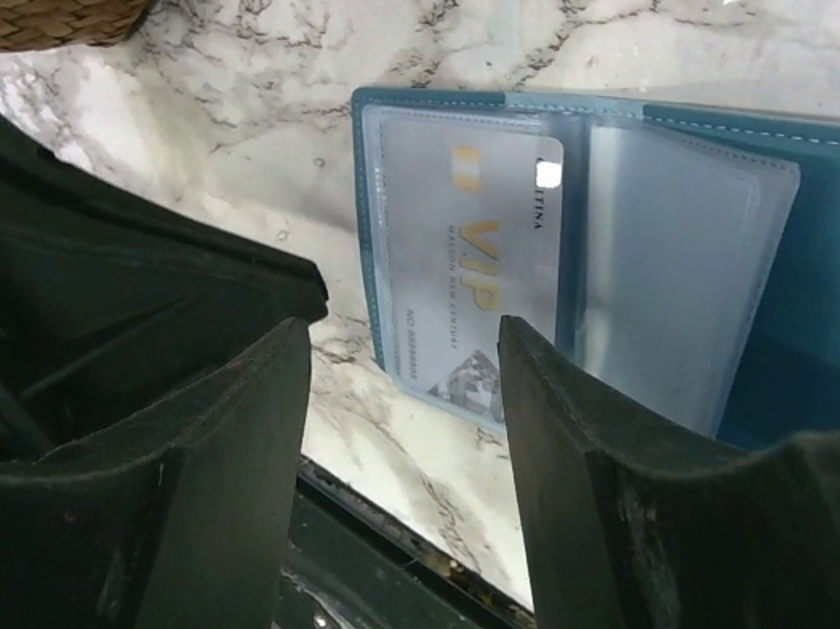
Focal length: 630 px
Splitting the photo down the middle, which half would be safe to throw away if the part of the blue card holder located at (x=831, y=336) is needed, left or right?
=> left
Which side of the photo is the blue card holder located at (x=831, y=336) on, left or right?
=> right
